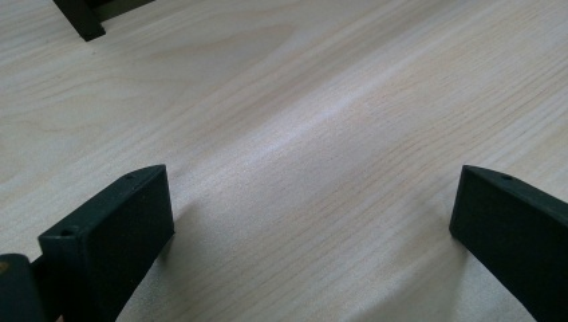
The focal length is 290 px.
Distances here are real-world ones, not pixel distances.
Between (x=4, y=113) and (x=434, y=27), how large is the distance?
0.874 feet

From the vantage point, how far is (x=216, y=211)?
0.446ft

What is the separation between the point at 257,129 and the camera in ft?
0.513

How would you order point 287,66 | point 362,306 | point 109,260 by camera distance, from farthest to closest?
point 287,66, point 362,306, point 109,260

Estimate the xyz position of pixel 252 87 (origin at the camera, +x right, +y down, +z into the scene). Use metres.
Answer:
(-0.018, -0.043, 0.169)

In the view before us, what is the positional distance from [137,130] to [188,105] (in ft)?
0.099

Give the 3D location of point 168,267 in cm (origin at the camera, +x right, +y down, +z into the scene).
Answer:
(-4.2, 3.8, 10.4)

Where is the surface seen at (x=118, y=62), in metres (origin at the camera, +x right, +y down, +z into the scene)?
(-0.103, -0.061, 0.180)

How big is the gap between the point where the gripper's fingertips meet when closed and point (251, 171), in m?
0.041

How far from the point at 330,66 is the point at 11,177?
0.180 meters

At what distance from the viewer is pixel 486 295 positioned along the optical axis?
118mm

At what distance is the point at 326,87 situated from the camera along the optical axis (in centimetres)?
16.9

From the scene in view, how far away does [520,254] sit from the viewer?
73mm

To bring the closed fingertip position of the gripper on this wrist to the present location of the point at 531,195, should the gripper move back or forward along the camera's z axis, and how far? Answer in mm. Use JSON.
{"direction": "back", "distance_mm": 41}

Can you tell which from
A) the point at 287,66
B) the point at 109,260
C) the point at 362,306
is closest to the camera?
the point at 109,260

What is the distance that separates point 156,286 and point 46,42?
188mm

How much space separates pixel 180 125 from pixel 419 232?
0.431 ft

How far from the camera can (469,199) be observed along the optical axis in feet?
0.292

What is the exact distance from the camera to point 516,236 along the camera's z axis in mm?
74

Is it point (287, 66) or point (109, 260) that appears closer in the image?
point (109, 260)

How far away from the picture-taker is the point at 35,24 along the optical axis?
197 millimetres

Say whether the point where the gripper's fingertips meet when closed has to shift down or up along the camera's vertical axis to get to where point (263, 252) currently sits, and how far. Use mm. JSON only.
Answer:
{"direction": "down", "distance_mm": 33}

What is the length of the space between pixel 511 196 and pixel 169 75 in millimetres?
173

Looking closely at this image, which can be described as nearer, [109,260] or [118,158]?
[109,260]

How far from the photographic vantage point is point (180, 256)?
10.9 centimetres

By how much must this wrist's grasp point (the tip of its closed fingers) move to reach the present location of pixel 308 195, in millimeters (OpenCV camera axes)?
(2, 9, 25)

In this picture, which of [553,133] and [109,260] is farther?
[553,133]
